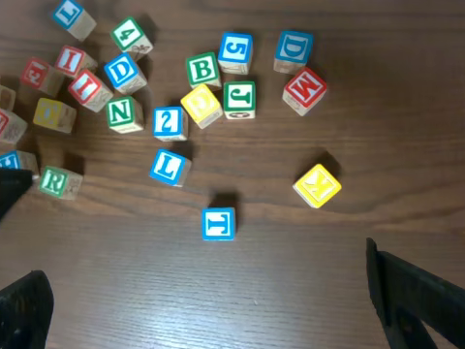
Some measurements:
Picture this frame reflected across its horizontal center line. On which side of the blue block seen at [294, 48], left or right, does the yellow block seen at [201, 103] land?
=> left
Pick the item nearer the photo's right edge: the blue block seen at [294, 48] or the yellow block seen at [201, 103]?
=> the blue block
